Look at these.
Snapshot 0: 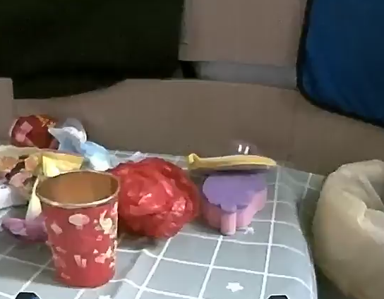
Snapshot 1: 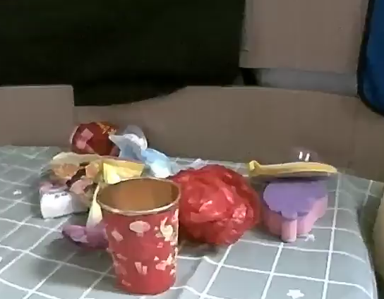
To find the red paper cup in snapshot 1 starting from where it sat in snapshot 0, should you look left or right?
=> right
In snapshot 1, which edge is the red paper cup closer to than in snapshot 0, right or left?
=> right
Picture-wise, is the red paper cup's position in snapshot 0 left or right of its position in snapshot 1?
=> left
